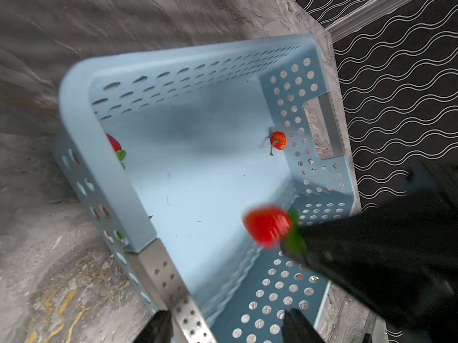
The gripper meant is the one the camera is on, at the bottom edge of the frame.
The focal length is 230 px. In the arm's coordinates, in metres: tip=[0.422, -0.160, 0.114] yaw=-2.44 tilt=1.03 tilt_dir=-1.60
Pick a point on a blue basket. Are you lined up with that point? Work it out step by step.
Blue basket: pixel (191, 107)
Going straight down, the gripper lands at: (203, 317)
Offset right in the image: about 0.046 m, after correcting for the viewing angle (in raw pixels, the point is left of the landing spot)
Offset up in the image: about 0.155 m
Image right, in the arm's axes = (cos(yaw), sin(yaw)) = (cos(-2.44), sin(-2.44)) = (-0.764, -0.645)
Image up, in the arm's axes = (-sin(yaw), cos(yaw)) = (0.645, -0.764)
Move = offset right * image right + offset up * image up = 0.046 * (-0.764, -0.645) + 0.155 * (0.645, -0.764) = (0.065, -0.148) m
New position = tip + move = (0.422, -0.160) + (0.065, -0.148) = (0.487, -0.308) m
Distance to move = sqrt(0.065^2 + (-0.148)^2) = 0.162 m
Lined up (within 0.02 m)? 0.162 >= 0.02, so no
